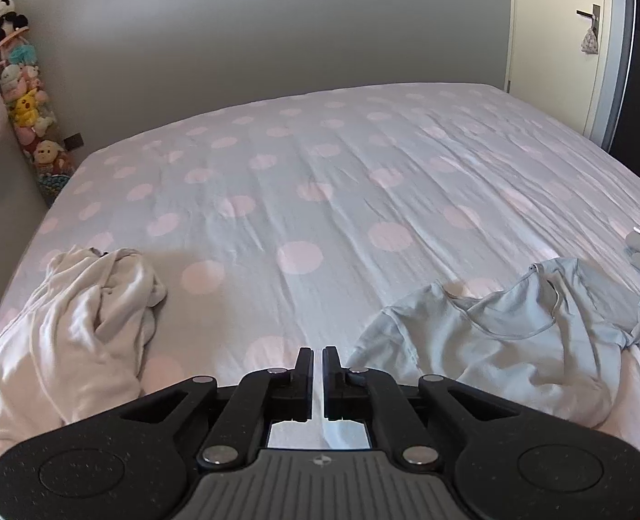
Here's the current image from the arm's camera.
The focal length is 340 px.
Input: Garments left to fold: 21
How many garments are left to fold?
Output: 21 garments
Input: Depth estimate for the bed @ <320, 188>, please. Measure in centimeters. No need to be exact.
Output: 65 cm.
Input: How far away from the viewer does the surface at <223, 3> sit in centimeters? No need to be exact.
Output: 140 cm.
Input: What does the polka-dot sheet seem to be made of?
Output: Soft woven fabric
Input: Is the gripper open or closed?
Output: The gripper is almost fully closed, with only a thin gap between its fingers.
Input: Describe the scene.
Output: A black gripper reaches over a bed covered with a pale sheet with pink dots. A crumpled cream cloth item lies on the left and a light blue shirt on the right. Behind the bed are a grey wall, a hanging column of plush toys and a white door.
